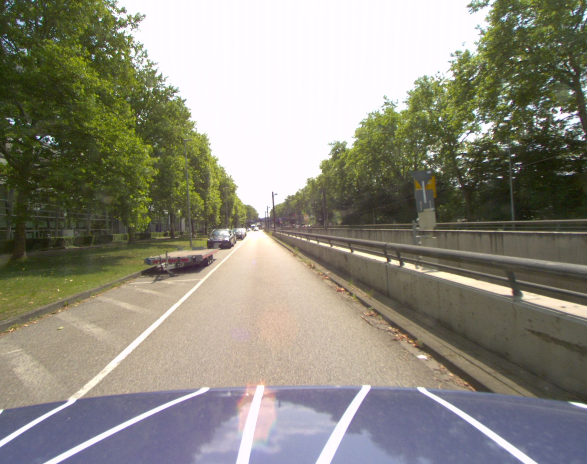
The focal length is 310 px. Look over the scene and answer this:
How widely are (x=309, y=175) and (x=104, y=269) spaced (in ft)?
231

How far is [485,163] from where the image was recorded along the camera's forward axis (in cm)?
2876

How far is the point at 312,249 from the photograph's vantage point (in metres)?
14.0

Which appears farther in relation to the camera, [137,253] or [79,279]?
[137,253]

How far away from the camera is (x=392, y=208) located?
5133 cm

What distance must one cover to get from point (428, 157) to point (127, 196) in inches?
1408

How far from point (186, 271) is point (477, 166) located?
3112 cm

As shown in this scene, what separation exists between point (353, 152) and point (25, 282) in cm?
3480

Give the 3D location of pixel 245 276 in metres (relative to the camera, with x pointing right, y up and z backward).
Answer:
(-1.67, -1.50, -10.47)

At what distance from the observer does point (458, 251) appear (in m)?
17.1

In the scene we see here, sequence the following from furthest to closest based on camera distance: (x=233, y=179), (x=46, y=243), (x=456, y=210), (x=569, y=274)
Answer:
(x=233, y=179)
(x=456, y=210)
(x=46, y=243)
(x=569, y=274)

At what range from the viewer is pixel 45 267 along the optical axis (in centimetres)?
1273

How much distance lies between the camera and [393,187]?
50.9m

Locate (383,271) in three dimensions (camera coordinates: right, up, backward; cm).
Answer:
(167, -75, -624)

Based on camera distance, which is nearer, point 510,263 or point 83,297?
point 83,297

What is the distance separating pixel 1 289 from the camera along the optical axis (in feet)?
26.5

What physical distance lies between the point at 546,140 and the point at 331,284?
2573 cm

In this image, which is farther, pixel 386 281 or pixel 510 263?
pixel 510 263

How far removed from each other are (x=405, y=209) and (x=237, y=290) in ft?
139

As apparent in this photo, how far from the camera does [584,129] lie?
2694 cm

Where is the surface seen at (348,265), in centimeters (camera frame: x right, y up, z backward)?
(138, -88, -851)

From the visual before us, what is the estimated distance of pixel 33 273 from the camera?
11.0m

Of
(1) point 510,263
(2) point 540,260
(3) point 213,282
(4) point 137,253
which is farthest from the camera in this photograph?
(4) point 137,253
